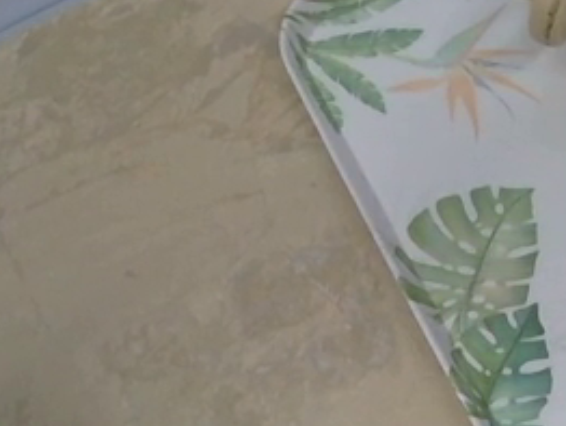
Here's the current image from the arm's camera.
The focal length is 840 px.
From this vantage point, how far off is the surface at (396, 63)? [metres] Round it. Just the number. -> 0.47
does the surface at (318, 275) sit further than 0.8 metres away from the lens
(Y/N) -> N
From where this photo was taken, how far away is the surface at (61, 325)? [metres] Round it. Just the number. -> 0.45
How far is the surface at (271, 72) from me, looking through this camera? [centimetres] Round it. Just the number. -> 49
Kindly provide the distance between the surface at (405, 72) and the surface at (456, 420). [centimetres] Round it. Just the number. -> 19
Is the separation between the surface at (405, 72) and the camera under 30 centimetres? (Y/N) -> N
